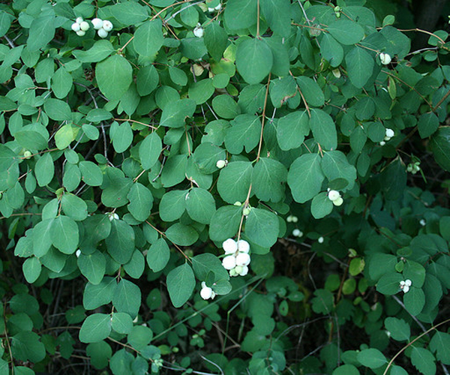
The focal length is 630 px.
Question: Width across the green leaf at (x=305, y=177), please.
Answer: About 1.2 inches.

